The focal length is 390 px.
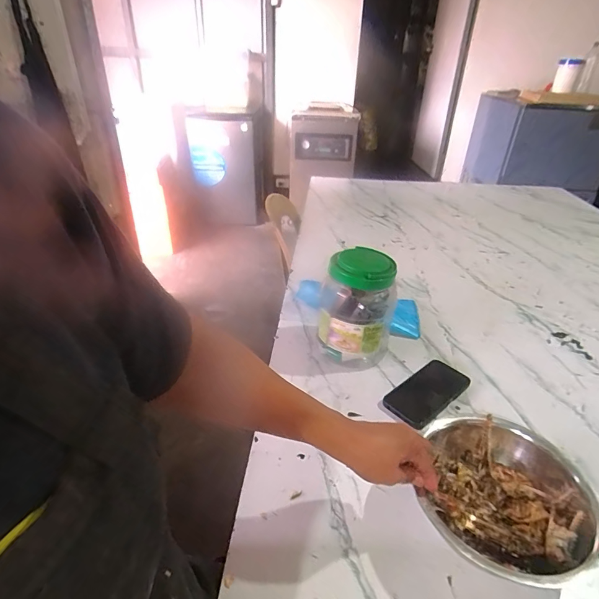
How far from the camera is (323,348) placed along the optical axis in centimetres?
76.3

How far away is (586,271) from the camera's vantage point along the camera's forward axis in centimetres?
117.1

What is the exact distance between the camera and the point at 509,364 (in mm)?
777

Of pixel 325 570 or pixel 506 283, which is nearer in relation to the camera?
pixel 325 570

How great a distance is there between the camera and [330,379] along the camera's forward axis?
2.342ft

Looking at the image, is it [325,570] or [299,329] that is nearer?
[325,570]

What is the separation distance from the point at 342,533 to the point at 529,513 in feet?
0.79

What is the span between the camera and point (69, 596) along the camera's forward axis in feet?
0.42

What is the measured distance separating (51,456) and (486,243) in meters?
1.42

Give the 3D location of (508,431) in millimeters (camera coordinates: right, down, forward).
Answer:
(299, 189, 552)

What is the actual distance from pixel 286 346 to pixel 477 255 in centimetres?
77.8

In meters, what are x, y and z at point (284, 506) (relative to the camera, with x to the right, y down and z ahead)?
(-0.020, 0.273, 0.509)

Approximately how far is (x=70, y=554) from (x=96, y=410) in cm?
5.2

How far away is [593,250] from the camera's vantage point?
4.398ft

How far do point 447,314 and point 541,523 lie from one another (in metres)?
0.50

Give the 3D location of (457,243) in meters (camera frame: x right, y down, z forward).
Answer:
(0.555, -0.196, 1.353)

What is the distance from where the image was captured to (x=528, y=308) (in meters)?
0.96

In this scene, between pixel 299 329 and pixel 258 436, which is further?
pixel 299 329

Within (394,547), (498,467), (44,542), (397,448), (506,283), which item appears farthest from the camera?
(506,283)

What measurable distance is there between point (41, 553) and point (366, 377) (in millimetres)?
636

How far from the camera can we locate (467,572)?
17.77 inches

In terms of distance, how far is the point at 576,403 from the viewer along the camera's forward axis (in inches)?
27.09

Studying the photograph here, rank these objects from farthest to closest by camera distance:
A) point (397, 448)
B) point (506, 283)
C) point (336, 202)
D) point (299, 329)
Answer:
1. point (336, 202)
2. point (506, 283)
3. point (299, 329)
4. point (397, 448)
